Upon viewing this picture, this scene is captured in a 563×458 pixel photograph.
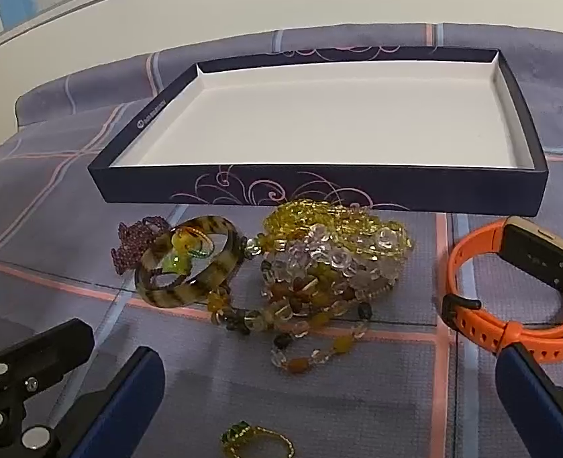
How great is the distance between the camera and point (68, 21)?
49.7 cm

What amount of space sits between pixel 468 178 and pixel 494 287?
0.059 meters

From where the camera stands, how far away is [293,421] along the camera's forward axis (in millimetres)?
144

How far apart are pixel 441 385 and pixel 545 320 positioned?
0.187 feet

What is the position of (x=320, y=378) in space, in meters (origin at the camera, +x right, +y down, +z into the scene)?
(0.015, 0.060, 0.157)

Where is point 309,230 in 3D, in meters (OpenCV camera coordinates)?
(0.014, 0.000, 0.203)

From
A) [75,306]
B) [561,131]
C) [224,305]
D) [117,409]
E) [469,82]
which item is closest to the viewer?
[117,409]

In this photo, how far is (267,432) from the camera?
14.2 cm

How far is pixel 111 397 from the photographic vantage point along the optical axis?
0.275ft

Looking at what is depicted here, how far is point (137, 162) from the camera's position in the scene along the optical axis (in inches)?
12.80

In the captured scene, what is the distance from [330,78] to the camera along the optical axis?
0.366 meters

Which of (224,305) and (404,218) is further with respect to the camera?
(404,218)

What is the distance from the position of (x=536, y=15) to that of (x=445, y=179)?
11.94 inches

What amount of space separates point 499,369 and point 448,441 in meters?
0.044

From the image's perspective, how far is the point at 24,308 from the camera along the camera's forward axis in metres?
0.224

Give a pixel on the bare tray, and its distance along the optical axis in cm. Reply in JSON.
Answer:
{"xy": [325, 123], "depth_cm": 31.0}

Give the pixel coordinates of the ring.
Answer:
[258,446]

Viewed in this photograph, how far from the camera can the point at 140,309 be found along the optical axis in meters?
0.206

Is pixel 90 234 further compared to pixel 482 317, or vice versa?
pixel 90 234
